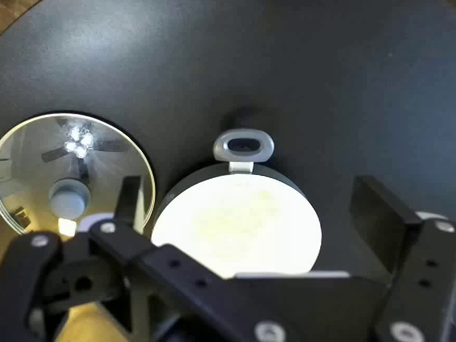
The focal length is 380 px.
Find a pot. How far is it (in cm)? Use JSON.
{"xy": [238, 218], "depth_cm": 63.6}
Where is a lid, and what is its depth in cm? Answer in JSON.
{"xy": [63, 159], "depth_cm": 60.0}
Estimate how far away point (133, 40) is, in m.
0.523
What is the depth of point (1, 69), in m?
0.542
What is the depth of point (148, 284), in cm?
8.9
